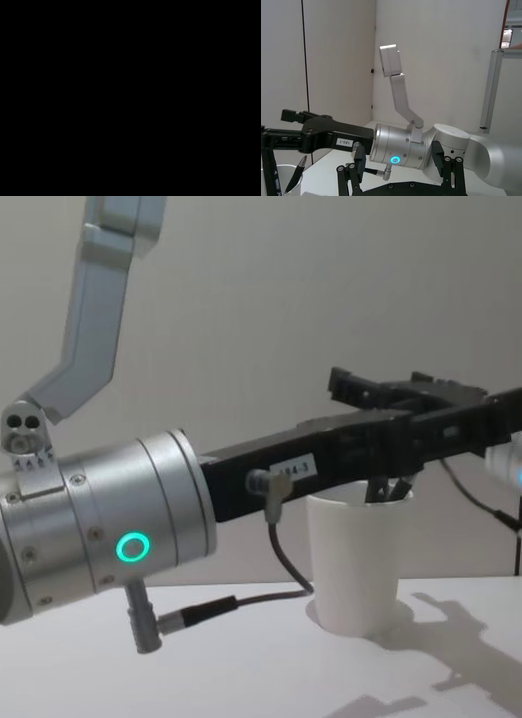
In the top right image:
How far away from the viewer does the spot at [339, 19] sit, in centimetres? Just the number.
47.5

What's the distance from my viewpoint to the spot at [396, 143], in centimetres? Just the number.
22.6

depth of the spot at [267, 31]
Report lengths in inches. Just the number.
12.0

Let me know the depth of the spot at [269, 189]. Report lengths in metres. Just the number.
0.196

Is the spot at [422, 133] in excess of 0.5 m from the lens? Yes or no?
no

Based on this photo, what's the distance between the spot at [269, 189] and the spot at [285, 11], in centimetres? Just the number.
32.4

